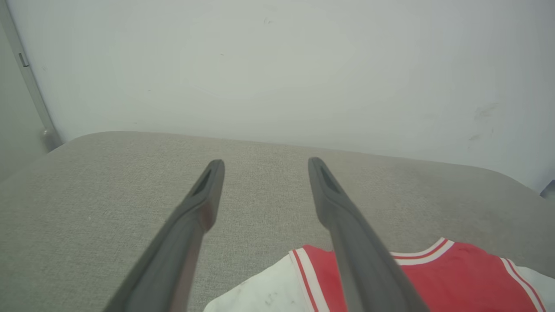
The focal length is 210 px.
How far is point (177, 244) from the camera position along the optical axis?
6.3 cm

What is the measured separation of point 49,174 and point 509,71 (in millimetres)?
1140

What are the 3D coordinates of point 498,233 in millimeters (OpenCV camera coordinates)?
(357, 134, 322)

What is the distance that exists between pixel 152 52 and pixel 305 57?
408 millimetres

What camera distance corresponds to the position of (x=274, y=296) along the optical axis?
0.21 meters

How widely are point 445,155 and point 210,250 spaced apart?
0.85 metres

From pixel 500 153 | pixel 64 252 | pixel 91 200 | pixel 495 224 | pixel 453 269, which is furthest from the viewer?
pixel 500 153

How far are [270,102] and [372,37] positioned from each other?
32.1cm

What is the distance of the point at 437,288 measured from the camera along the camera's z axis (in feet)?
0.76

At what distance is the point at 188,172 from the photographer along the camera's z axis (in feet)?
1.18

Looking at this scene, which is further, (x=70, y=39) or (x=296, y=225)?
(x=70, y=39)

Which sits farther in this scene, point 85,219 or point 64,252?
point 85,219

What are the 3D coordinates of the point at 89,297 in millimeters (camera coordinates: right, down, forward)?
(-177, 140, 190)

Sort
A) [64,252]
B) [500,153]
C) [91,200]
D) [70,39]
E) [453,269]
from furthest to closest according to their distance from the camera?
[500,153]
[70,39]
[91,200]
[453,269]
[64,252]

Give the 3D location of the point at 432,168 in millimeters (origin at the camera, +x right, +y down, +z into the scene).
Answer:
(370, 42, 494)

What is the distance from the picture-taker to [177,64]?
0.57m

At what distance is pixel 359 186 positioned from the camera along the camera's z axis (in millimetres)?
383

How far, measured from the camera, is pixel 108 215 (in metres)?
0.27

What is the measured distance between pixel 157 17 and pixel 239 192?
499 mm

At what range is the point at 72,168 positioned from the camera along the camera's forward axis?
341mm

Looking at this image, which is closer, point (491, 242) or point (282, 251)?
point (282, 251)

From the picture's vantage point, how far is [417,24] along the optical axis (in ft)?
1.77

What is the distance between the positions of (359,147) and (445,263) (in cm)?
48.4
